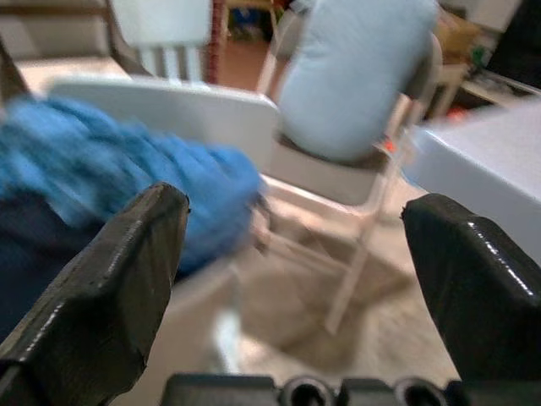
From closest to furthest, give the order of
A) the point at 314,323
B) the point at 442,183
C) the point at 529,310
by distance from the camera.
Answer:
1. the point at 529,310
2. the point at 442,183
3. the point at 314,323

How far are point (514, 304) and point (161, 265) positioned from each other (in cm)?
7.3

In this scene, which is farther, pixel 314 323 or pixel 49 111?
pixel 314 323

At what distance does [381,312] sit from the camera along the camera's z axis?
1.07 meters

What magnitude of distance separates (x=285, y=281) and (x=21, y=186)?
2.853ft

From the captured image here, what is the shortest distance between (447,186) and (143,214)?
11.15 inches

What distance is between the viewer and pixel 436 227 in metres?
0.08

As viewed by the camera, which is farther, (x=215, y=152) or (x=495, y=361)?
(x=215, y=152)

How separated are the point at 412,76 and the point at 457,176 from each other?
70.2 centimetres

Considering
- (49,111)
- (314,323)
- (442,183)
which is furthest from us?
(314,323)

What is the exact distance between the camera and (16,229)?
0.31 metres

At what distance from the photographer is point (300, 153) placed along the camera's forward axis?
0.92m

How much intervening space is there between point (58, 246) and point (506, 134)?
43.6cm

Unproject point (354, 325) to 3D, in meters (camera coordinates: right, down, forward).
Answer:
(0.249, 0.375, 1.017)

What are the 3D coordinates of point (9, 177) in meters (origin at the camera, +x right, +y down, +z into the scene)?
(-0.290, -0.025, 0.374)

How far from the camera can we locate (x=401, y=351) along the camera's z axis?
968mm

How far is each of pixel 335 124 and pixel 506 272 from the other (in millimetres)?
850

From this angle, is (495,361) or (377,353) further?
(377,353)

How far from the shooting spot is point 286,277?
3.688 ft

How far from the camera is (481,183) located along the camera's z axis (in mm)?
272

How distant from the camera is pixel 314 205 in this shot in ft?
2.59

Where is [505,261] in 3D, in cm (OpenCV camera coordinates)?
(4.5, 1.2, 6.5)

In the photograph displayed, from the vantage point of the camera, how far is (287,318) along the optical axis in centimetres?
100.3
